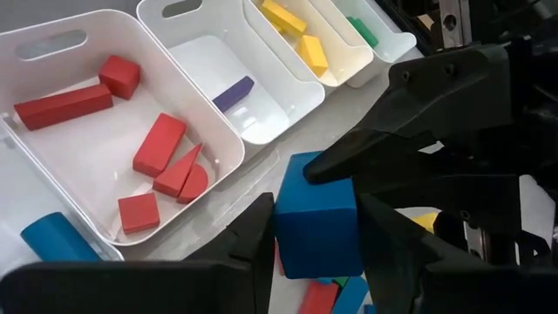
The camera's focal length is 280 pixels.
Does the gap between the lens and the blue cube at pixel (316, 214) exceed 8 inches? no
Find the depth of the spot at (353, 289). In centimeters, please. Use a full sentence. The spot at (353, 289) has a depth from the camera of 33.5 centimeters.
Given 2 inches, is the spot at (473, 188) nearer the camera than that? no
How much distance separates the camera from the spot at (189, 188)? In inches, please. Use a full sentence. The camera is separated from the spot at (189, 188) by 11.1 inches.
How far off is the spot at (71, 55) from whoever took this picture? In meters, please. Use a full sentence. The estimated depth of the spot at (71, 55) from the camera is 0.268 meters.
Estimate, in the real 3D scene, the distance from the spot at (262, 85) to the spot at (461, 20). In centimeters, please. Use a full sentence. The distance from the spot at (262, 85) to the spot at (461, 20) is 30.9 centimeters.
